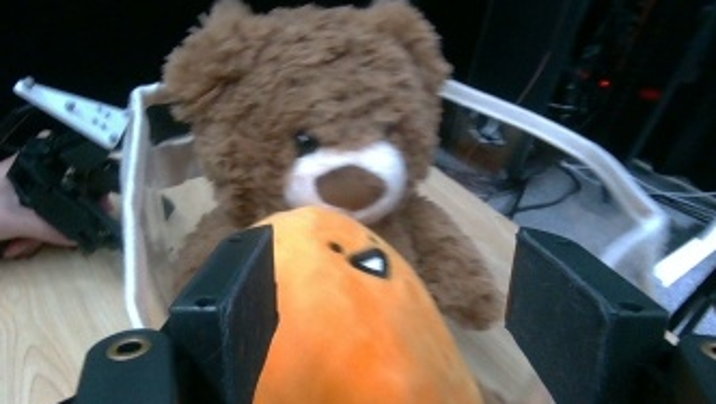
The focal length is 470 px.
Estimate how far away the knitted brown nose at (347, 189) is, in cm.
22.8
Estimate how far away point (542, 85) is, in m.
1.43
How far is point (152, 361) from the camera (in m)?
0.06
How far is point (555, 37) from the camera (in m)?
1.32
